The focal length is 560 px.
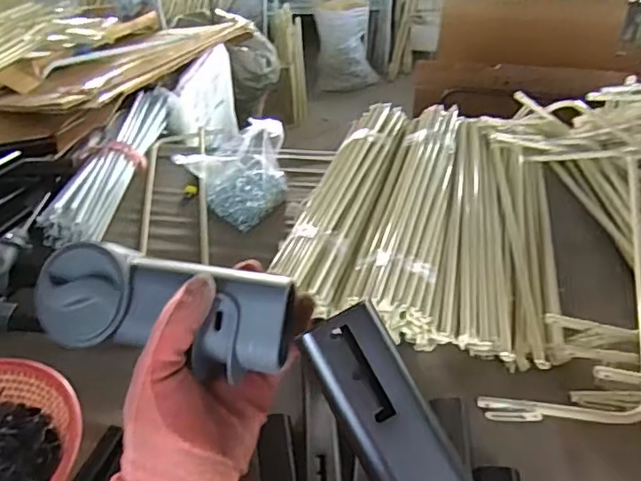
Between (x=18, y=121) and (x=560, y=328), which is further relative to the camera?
(x=18, y=121)

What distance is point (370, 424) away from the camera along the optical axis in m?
0.308

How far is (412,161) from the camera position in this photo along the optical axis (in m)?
1.199

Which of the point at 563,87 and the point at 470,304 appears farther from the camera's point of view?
the point at 563,87

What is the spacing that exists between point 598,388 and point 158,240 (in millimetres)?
805

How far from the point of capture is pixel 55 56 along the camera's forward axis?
1748mm

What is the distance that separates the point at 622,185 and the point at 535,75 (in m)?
1.176

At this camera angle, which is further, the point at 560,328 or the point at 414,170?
the point at 414,170

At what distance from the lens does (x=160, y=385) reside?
0.987 feet

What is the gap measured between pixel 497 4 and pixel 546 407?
6.859 feet

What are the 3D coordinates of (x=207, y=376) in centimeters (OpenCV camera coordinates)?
(-6.9, 8.2, 33.9)

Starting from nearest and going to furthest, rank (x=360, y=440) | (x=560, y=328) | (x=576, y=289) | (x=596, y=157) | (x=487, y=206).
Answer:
(x=360, y=440)
(x=560, y=328)
(x=576, y=289)
(x=487, y=206)
(x=596, y=157)

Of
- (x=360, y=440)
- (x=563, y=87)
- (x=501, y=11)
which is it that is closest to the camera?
(x=360, y=440)

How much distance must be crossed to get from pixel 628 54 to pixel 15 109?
166.3 cm

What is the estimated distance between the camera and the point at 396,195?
3.652 feet

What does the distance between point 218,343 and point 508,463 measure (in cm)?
57.6

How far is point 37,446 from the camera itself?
737mm

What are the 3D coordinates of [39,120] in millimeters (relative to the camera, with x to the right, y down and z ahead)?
(-784, -335, 1482)

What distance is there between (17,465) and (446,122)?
105.9 cm

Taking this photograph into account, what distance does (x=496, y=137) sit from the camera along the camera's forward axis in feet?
4.195

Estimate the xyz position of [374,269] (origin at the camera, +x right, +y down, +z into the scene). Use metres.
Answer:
(0.085, 0.046, 0.939)

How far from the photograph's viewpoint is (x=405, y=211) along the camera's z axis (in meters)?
1.076

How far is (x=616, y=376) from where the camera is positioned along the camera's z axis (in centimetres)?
73.7
